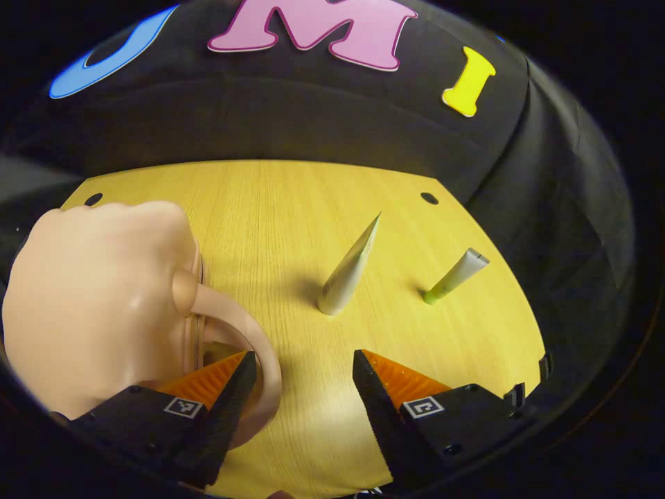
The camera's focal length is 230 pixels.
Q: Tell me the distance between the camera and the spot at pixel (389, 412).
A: 6.9 cm
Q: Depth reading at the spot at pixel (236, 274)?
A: 27.1 cm
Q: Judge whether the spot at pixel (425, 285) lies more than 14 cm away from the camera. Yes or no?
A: Yes
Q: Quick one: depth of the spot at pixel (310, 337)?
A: 24.0 cm
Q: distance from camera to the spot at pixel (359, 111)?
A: 41.0 cm
